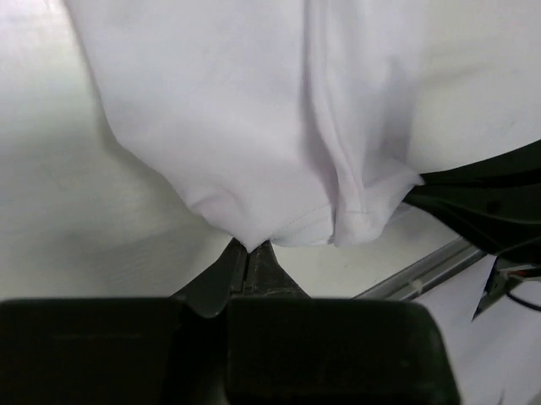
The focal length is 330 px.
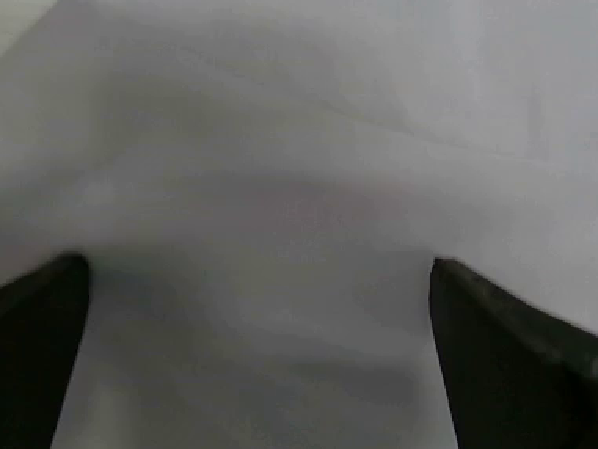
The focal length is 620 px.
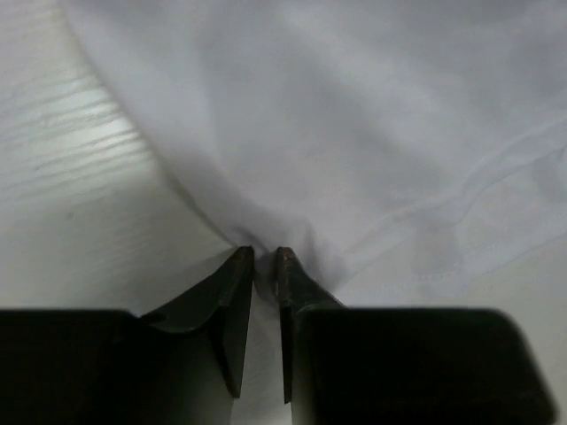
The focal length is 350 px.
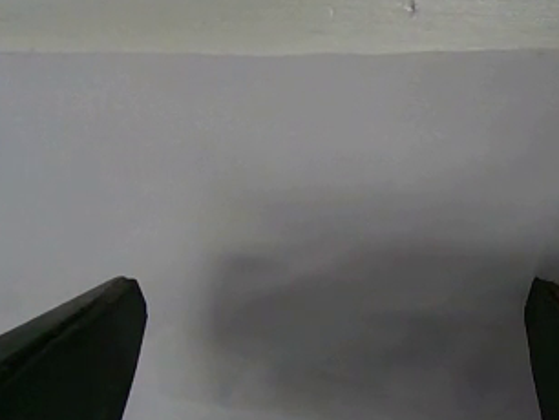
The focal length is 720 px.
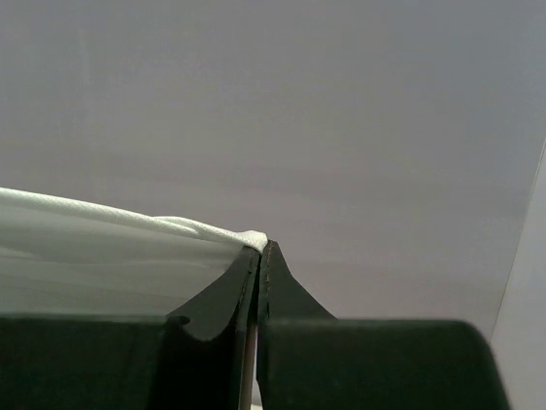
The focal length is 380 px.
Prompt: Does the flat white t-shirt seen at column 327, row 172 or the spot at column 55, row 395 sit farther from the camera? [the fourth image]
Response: the flat white t-shirt seen at column 327, row 172

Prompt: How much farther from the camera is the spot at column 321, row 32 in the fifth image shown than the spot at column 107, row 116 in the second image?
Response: 19.0 inches

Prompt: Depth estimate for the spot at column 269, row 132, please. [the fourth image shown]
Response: 6.8 inches

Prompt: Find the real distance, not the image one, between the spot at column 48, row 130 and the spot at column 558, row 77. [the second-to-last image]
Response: 5.3 inches

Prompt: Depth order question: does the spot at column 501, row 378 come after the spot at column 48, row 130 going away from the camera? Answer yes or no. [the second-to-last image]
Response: no

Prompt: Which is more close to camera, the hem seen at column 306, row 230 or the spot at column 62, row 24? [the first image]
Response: the spot at column 62, row 24

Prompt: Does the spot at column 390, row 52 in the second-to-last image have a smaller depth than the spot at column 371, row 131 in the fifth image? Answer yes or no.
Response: yes

